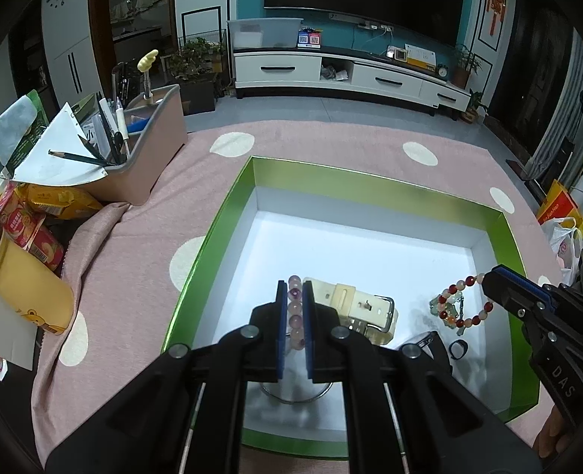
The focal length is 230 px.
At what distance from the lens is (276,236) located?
0.233m

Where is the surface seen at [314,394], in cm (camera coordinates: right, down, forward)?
(1.8, 12.1, 14.8)

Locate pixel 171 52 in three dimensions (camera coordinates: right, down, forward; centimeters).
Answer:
(-176.0, -264.3, 218.9)

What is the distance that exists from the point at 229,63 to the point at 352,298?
6.044 ft

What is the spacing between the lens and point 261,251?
0.222 m

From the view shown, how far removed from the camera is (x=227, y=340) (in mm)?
75

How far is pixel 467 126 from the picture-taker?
1.597m

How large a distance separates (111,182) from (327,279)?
10.78 inches

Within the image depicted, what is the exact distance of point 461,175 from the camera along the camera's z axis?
325mm

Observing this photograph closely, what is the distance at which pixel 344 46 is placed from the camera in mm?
1368

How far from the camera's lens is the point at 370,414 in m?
0.044

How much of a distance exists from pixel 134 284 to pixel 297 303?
17.8cm

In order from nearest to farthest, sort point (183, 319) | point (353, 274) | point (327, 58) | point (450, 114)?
point (183, 319), point (353, 274), point (327, 58), point (450, 114)

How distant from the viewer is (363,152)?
33.3 centimetres

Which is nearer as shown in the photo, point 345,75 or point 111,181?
point 111,181

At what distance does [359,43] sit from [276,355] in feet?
6.951

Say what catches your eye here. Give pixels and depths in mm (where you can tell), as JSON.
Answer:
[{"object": "green box", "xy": [368, 186], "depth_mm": 193}, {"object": "small black ring", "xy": [459, 348]}, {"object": "yellow bottle", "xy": [26, 290]}, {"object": "pink organiser", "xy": [142, 151], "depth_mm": 230}, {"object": "cream watch", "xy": [363, 310], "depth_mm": 134}, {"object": "pale purple bead bracelet", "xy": [294, 310]}]

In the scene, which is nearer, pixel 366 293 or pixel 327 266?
pixel 366 293
